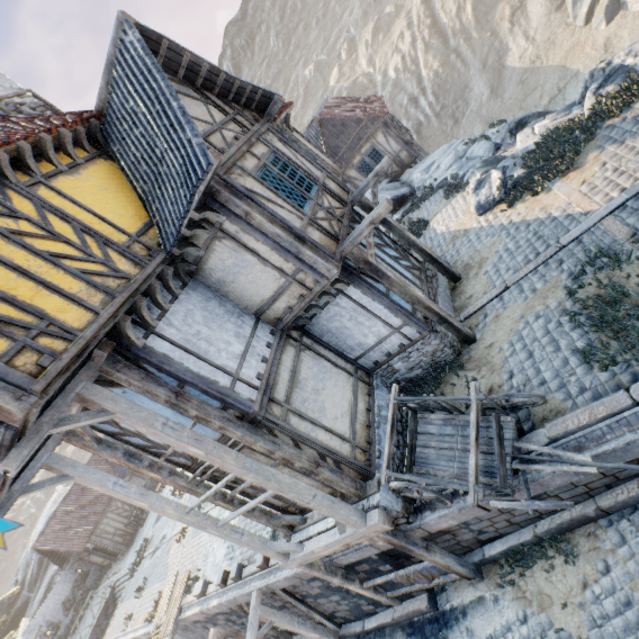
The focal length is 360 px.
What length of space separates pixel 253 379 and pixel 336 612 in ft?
28.3

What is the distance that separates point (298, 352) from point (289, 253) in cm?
260

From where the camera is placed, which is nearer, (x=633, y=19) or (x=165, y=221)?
(x=165, y=221)

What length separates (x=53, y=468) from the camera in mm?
7020

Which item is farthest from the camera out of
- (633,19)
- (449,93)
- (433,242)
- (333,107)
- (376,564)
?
(449,93)

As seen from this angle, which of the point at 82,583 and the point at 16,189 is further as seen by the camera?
the point at 82,583

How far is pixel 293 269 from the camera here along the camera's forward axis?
295 inches

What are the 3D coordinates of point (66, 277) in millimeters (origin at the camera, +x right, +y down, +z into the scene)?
(-3919, -665, 5567)

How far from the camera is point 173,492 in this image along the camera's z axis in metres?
15.9

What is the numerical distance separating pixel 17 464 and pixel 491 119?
4244cm

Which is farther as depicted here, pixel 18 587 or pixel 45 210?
pixel 18 587

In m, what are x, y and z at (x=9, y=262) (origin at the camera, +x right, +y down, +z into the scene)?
(-4.43, -0.82, 5.12)

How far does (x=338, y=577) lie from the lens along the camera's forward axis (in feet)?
30.0

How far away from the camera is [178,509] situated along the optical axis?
787 cm

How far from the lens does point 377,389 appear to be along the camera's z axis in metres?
9.57

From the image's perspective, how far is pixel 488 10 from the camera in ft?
122

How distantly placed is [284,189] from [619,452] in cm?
758

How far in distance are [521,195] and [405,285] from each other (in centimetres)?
540

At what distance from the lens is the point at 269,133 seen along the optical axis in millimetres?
9150

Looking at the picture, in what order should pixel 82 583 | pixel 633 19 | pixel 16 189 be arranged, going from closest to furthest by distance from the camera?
1. pixel 16 189
2. pixel 633 19
3. pixel 82 583

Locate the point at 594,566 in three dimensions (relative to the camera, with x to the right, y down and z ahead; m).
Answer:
(4.81, 4.30, 6.43)

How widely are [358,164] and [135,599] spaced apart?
90.8 ft

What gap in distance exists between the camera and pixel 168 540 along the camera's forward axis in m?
21.0
